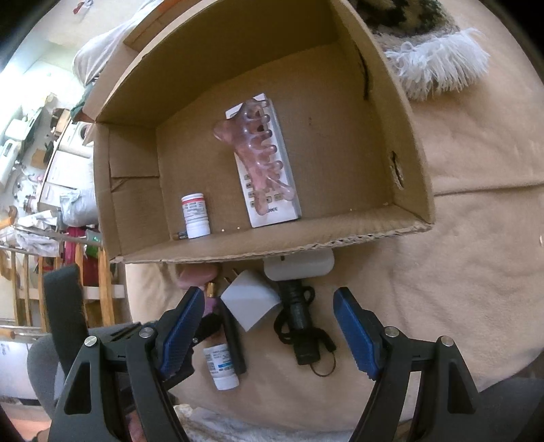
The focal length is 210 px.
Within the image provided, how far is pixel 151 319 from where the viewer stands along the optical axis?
0.889ft

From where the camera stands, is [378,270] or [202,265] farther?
[202,265]

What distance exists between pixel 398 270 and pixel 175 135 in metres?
0.29

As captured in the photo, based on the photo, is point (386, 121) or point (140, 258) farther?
point (140, 258)

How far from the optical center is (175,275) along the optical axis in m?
0.25

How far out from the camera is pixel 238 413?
0.595 ft

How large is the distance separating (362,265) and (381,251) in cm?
1.9

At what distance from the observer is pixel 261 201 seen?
17.7 cm

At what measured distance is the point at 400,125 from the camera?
0.07 metres

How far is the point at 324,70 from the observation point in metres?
0.15

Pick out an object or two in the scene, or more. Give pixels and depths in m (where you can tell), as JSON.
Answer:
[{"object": "cardboard box", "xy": [306, 245], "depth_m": 0.096}, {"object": "white charger", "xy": [250, 302], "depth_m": 0.170}, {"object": "white bar", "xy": [299, 267], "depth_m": 0.156}, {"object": "white pill bottle", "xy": [195, 215], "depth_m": 0.213}, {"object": "furry leopard-print garment", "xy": [432, 51]}, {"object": "black flashlight", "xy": [301, 326], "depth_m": 0.156}]

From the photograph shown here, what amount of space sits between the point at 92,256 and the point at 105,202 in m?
1.82

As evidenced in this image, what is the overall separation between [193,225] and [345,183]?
15.8 centimetres

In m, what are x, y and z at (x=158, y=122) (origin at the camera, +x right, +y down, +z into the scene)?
(-0.160, -0.162, 0.236)

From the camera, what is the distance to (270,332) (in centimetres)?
17.9

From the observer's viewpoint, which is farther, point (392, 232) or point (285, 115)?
point (285, 115)

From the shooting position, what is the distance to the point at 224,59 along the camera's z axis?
0.15 meters

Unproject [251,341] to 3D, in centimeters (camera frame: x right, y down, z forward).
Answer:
(-1.9, 10.4, 18.6)
